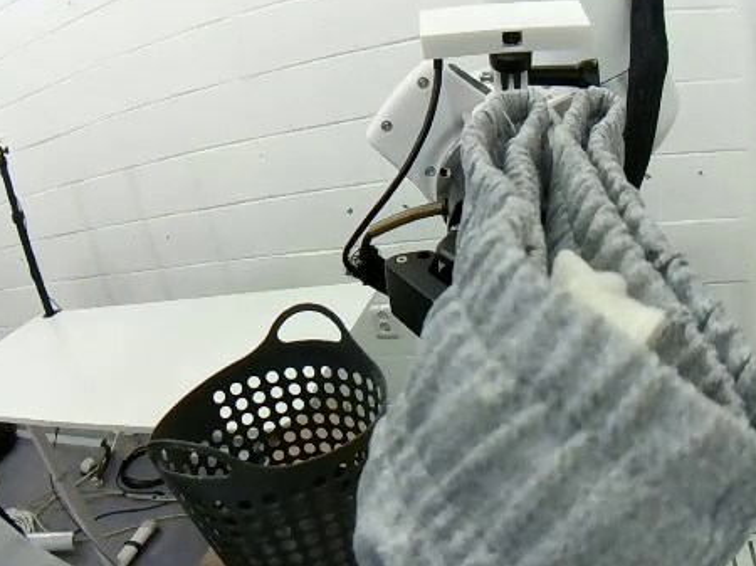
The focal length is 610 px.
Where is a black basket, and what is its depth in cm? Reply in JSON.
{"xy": [256, 501], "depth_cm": 49.4}
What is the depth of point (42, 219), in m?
2.211
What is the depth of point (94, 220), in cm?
213.9
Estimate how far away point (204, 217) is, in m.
2.005
